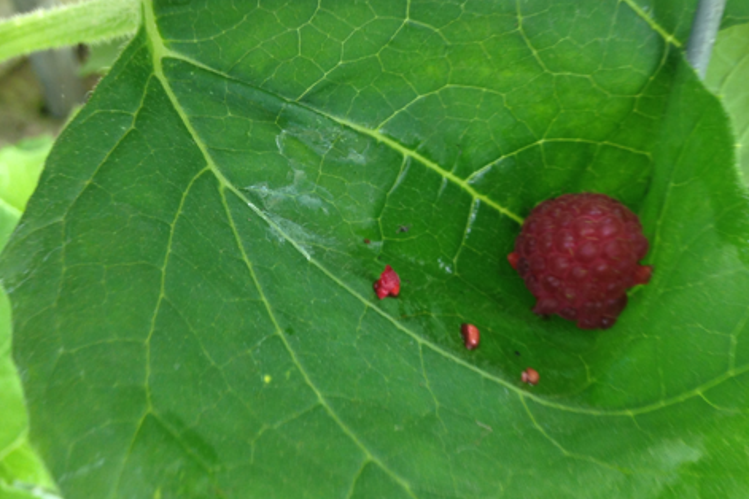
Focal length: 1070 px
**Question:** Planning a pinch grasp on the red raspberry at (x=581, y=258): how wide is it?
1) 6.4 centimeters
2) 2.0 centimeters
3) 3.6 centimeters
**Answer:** 2

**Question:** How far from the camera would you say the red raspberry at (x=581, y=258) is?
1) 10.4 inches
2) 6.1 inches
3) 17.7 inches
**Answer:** 2

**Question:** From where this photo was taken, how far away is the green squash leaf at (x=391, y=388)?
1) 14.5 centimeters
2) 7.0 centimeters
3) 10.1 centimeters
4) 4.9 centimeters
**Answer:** 1

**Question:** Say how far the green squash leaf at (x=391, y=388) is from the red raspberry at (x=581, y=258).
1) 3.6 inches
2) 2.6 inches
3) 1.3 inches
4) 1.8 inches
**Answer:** 3

